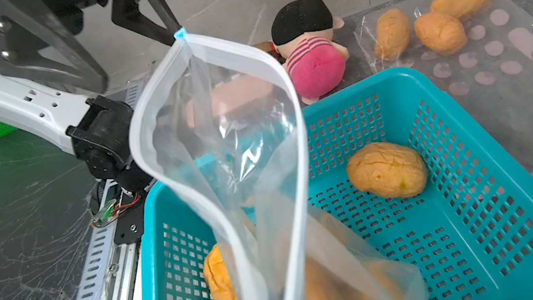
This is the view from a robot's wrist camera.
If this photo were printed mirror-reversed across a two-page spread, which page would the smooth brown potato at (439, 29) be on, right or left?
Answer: left
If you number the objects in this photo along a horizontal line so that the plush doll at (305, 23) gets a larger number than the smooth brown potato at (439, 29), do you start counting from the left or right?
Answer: right
